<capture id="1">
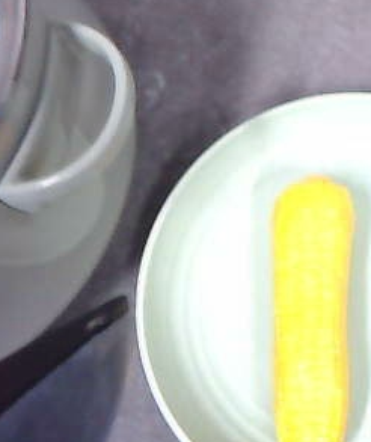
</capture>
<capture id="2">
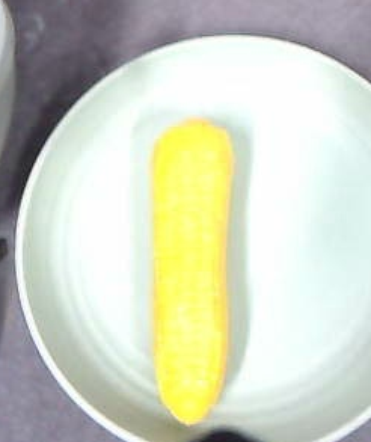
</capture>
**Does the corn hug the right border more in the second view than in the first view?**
no

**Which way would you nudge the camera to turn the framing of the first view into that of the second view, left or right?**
right

